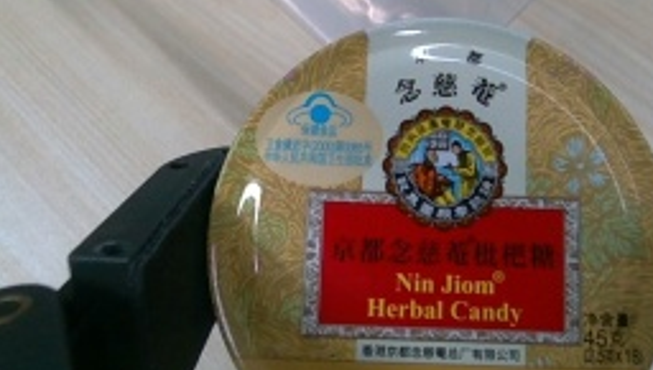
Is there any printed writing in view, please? Yes, there is printed writing in view.
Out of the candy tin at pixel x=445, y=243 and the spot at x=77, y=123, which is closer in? the candy tin at pixel x=445, y=243
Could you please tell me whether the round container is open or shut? It is shut.
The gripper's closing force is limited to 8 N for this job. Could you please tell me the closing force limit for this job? 8 N
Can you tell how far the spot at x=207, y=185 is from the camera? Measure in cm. 8.3 centimetres
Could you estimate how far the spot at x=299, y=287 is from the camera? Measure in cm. 7.2 centimetres
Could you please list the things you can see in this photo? I can see a round decorated tin, black gripper parts, a pale wood-look surface and something pale at the top edge.
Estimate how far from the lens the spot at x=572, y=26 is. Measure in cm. 21.1 centimetres
